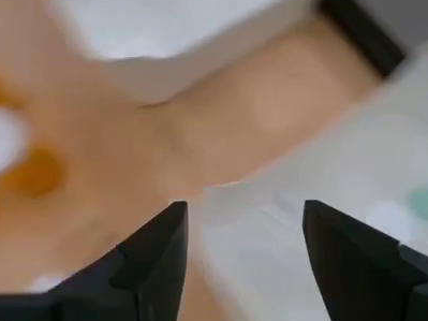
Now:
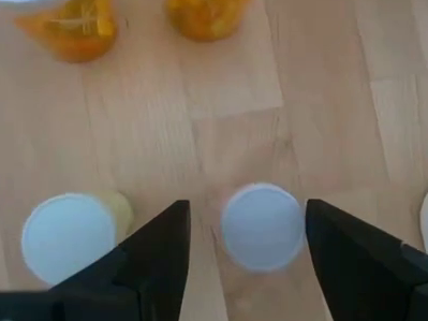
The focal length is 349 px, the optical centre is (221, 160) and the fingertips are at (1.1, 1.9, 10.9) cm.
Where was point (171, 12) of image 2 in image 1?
[16, 187]
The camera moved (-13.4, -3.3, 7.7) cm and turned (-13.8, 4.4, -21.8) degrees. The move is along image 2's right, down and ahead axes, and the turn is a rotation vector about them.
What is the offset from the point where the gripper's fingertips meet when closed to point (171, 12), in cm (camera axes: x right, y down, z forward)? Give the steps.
Match in image 1: (16, 187)
Lens distortion: small
Corrected for the turn = (16, 187) rotated by (13.8, -4.4, 21.8) degrees = (-9, 12)
Disparity in x = -9 - 171 = -180 px
Pixels from centre = -9 - 221 = -230 px
Depth = (focal length * move right - pixels from centre * move ahead) / disparity = (349 * (-13.4) - (-230) * 7.7) / (-180) = (-4676.6 - (-1771)) / (-180) = -2905.6 / (-180) = 16.1 cm
Right of the camera = (x - centre x) * depth / focal length = (171 - 221) * 16.1 / 349 = -2.3 cm
Down from the camera = (y - centre y) * depth / focal length = (12 - 160) * 16.1 / 349 = -6.8 cm
Offset = (right, down, depth) - fingertips = (-2.3, -6.8, 16.1) - (1.1, 1.9, 10.9) = (-3.4, -8.7, 5.2) cm
Between the fingers? no
